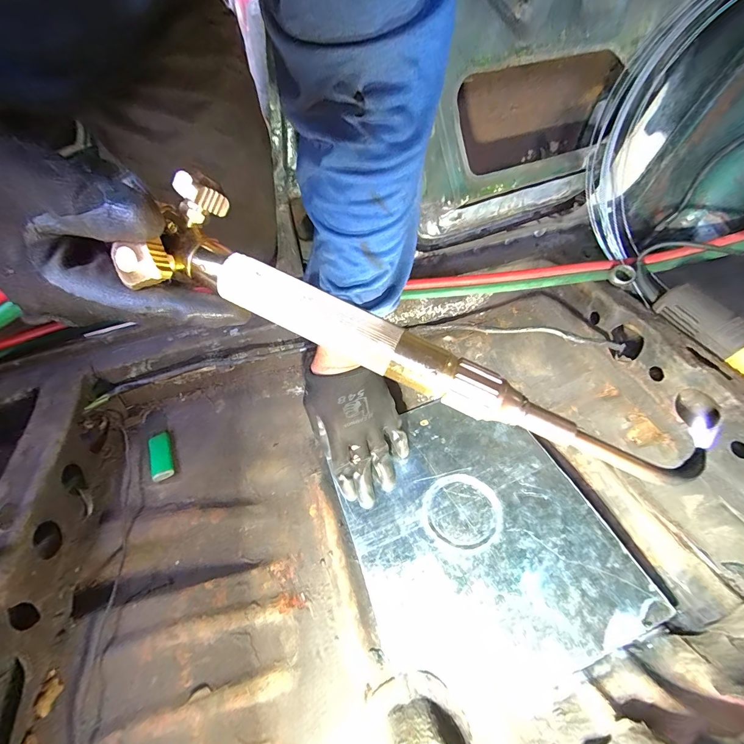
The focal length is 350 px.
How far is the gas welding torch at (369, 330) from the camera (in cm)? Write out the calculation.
Edge pixels: (114, 244), (706, 469)
True size ≈ 31.3 cm
Size in pixels = √((706 − 114)² + (469 − 244)²) = 633 px
Depth = focal length × true size / size in pixels = 350 × 31.3 / 633 = 17.3 cm
